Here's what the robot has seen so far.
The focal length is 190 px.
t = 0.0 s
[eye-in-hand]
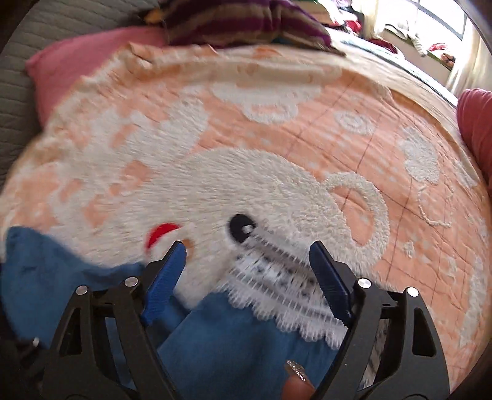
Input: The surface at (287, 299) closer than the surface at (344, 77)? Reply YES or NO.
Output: YES
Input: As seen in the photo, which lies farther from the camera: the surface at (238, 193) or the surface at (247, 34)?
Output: the surface at (247, 34)
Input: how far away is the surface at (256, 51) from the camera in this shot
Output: roughly 0.348 m
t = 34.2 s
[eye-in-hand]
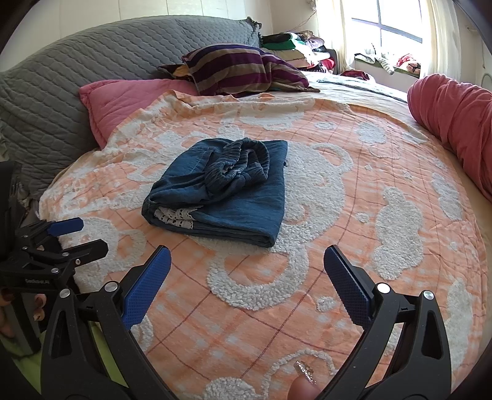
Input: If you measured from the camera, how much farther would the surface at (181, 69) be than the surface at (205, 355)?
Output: roughly 0.597 m
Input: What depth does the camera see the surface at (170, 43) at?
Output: roughly 0.722 m
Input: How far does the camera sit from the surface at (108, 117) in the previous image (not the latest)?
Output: roughly 0.278 m
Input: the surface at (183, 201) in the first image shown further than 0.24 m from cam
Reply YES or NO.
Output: NO
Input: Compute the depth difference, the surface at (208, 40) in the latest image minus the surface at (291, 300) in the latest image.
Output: roughly 0.782 m
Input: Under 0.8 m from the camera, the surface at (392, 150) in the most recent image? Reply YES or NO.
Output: YES
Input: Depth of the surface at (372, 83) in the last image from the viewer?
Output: roughly 1.057 m
